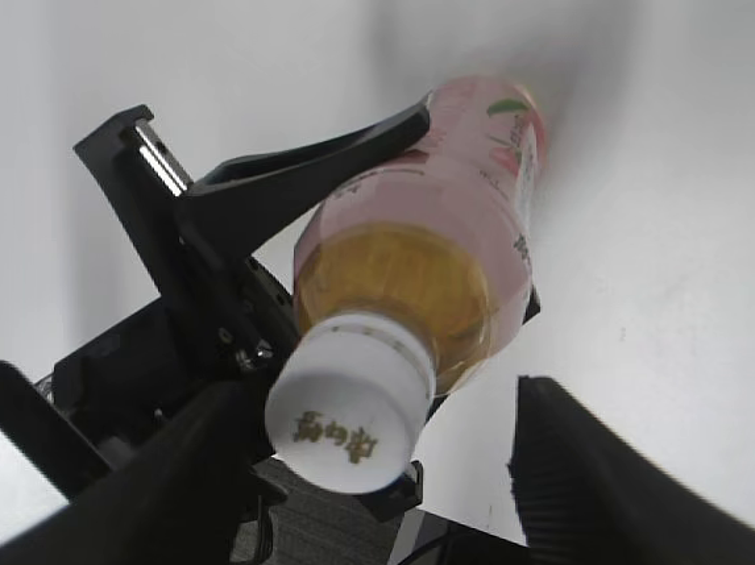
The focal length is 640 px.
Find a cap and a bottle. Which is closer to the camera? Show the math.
Cap: pixel (349, 401), depth ≈ 10.3 cm
Bottle: pixel (414, 273), depth ≈ 12.7 cm
Comparison: 10.3 < 12.7
Answer: cap
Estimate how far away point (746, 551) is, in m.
0.07
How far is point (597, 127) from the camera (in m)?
0.29
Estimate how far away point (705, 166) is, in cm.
28.0
